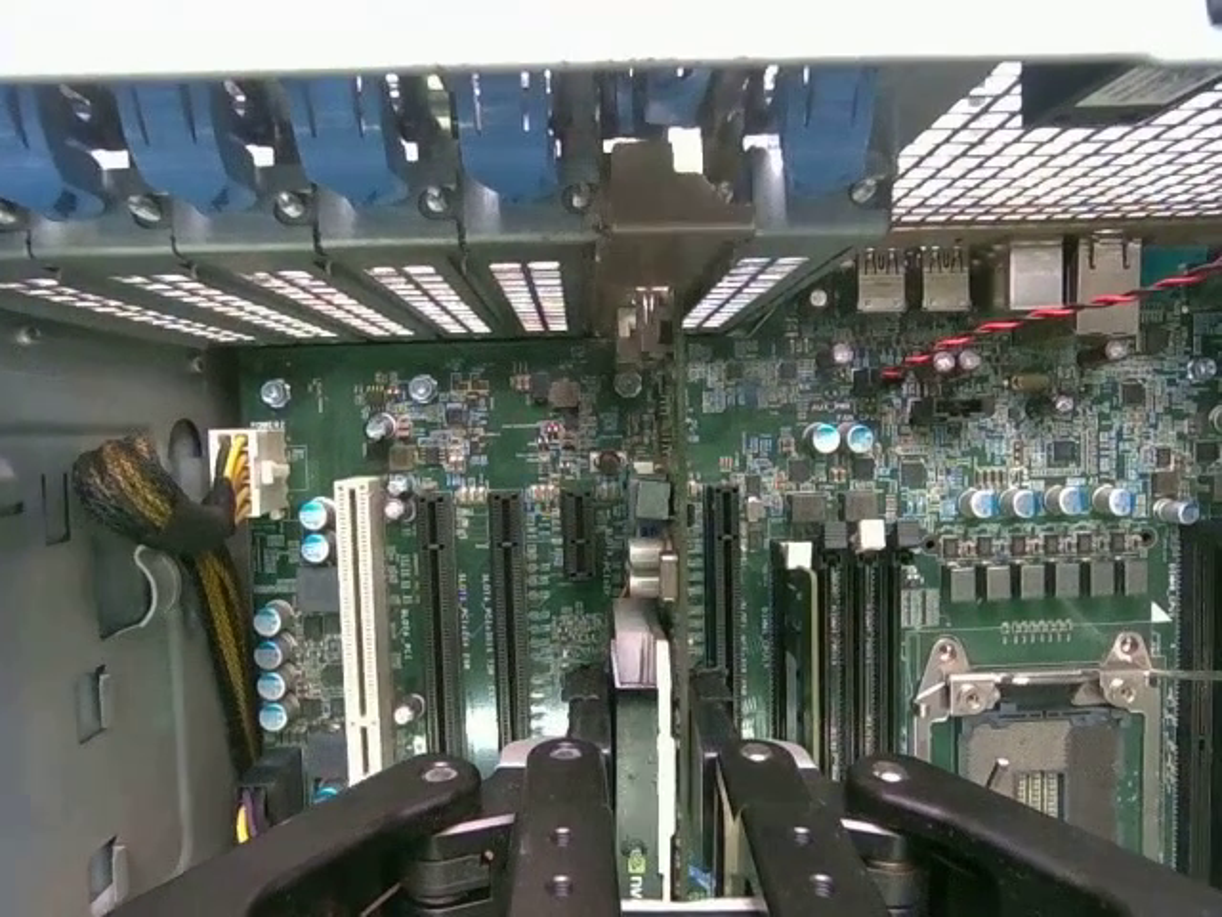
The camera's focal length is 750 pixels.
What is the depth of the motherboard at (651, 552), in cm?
22.2
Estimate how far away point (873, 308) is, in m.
0.201
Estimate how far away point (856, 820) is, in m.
0.099
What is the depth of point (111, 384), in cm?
16.6
